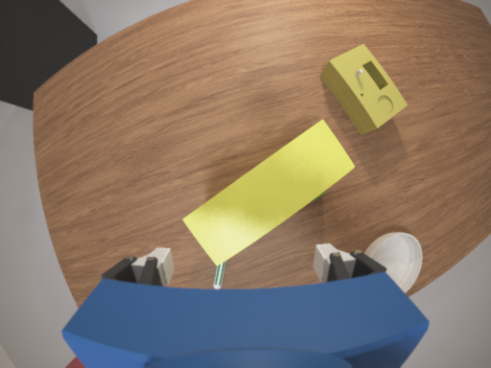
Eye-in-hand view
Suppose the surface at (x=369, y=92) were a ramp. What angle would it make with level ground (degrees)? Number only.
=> 0
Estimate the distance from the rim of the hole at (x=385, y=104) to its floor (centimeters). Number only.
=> 0.5
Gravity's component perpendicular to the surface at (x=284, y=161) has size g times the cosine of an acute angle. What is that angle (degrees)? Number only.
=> 0
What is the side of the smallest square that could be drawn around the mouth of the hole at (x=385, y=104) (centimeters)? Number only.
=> 3.5
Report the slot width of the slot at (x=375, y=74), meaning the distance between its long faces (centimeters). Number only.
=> 2.7
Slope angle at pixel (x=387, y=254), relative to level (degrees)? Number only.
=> 0
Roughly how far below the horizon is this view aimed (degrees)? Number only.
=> 88
